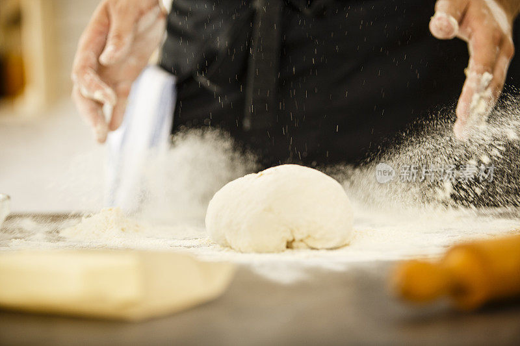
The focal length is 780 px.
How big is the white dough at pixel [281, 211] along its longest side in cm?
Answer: about 16.0 centimetres
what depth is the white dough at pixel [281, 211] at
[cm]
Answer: about 85.3 centimetres
